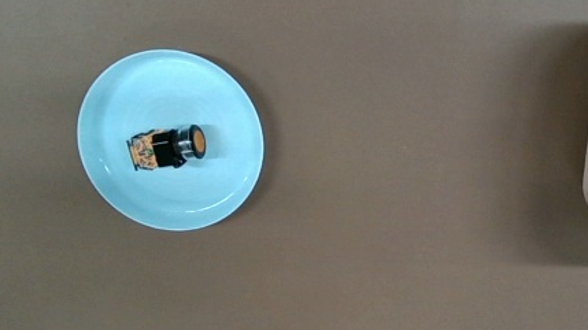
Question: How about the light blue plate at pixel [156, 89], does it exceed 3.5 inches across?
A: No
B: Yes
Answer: B

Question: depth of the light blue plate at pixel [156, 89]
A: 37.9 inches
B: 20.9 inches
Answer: B

